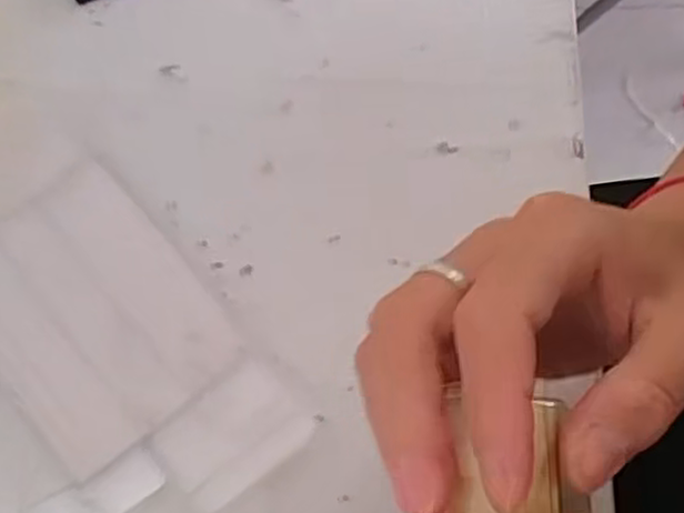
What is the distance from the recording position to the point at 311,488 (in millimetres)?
304

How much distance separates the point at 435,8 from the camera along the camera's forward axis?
1.276 ft

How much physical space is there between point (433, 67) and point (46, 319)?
0.661ft

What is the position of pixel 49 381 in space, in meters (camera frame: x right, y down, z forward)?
(-0.119, 0.052, 0.328)

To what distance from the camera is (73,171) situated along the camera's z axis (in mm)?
359

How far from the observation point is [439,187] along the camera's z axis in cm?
35.5

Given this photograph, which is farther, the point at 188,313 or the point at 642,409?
the point at 188,313

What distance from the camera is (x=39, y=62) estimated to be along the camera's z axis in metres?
0.390

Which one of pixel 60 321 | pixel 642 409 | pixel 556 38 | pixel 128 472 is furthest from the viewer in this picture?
pixel 556 38

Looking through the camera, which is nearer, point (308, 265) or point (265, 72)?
point (308, 265)

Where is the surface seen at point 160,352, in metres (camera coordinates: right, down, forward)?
(-0.075, 0.041, 0.332)

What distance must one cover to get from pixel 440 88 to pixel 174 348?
0.535 feet

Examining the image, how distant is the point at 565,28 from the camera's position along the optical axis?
38.0cm

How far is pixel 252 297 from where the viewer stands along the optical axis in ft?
1.115

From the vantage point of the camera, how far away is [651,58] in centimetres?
125.0

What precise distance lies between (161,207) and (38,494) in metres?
0.130

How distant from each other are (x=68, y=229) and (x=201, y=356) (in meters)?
0.081

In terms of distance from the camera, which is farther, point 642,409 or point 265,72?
point 265,72

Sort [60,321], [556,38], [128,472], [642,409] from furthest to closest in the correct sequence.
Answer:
[556,38] → [60,321] → [128,472] → [642,409]

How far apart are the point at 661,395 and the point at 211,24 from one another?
28.6cm

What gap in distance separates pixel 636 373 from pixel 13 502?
0.246m

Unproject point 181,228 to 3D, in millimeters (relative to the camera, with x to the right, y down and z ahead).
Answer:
(-68, -10, 353)

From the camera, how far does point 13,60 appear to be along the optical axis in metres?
0.391
